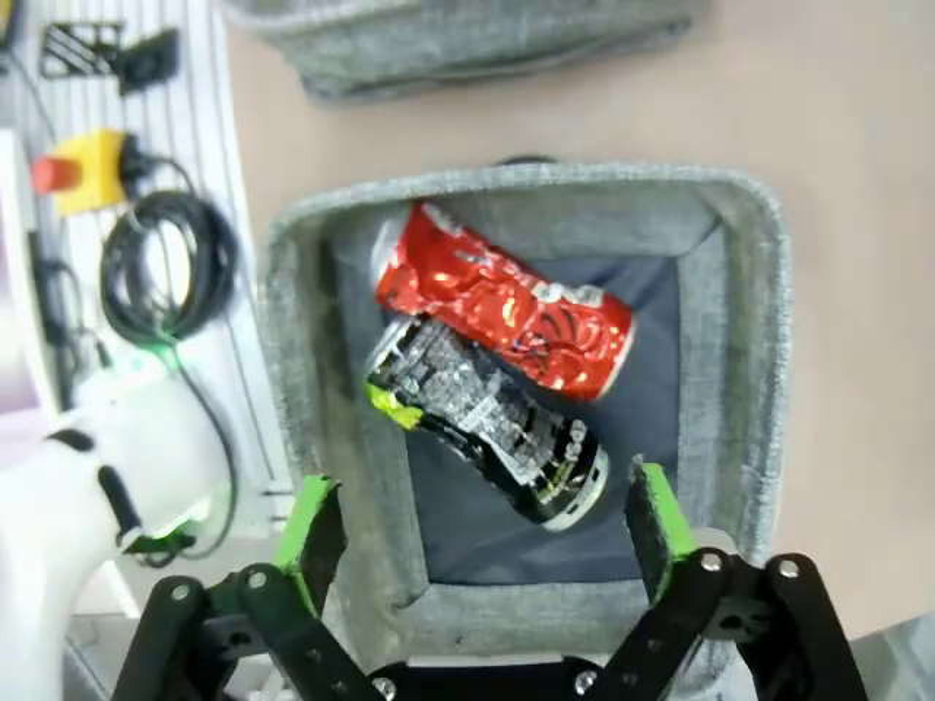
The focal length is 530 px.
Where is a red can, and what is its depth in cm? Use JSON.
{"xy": [506, 301], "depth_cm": 23.9}
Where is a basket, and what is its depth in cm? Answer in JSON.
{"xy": [753, 292], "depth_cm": 21.5}
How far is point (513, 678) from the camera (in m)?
0.080
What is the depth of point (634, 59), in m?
0.242
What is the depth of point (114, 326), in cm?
45.8
